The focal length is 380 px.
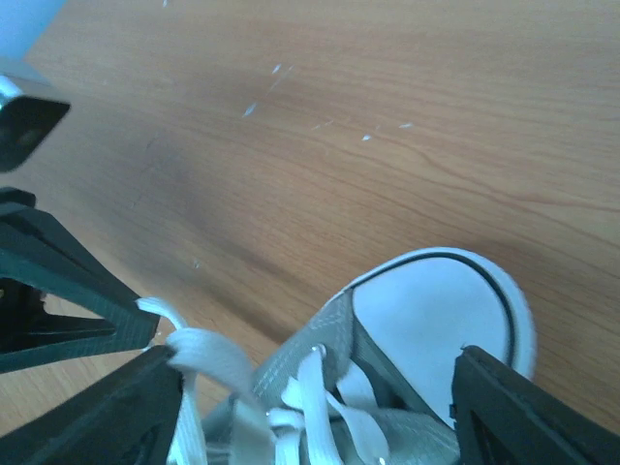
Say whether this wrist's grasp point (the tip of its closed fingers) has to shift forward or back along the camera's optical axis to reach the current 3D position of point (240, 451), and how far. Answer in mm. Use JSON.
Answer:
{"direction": "forward", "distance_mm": 36}

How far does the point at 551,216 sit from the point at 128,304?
200 millimetres

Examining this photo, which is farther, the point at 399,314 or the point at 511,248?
the point at 511,248

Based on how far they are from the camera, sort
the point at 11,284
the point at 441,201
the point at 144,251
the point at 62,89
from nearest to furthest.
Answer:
the point at 11,284, the point at 441,201, the point at 144,251, the point at 62,89

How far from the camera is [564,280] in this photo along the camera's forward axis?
166 mm

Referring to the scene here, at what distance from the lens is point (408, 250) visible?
0.651ft

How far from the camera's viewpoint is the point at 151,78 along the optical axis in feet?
1.169

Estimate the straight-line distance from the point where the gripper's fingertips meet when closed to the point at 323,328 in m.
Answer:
0.064

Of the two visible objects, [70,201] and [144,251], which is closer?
[144,251]

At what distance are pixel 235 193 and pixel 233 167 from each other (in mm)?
22

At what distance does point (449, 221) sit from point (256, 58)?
20.8cm

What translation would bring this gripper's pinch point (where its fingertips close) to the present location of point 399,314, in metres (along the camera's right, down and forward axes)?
(0.034, -0.002, 0.052)

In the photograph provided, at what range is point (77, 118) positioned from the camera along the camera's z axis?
15.17 inches

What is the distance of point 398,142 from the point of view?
0.224 meters

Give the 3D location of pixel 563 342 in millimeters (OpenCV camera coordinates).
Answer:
(106, 47, 158)

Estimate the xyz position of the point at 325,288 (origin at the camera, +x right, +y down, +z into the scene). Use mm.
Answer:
(8, 31, 209)

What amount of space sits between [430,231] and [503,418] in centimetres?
13.6

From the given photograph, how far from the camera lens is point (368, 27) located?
0.878ft

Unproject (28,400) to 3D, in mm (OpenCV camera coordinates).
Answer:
(-201, 120, 268)

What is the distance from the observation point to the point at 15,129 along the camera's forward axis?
0.147m

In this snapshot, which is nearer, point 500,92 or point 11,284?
point 11,284

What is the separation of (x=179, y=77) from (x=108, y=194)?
121 millimetres

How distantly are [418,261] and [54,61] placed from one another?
516 millimetres

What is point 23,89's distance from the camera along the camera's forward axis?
0.447 feet

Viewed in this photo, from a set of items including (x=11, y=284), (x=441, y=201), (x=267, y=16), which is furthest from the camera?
(x=267, y=16)

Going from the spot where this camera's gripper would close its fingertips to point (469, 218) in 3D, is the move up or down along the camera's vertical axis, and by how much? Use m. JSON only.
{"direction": "up", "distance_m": 0.041}

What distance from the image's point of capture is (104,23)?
0.440 metres
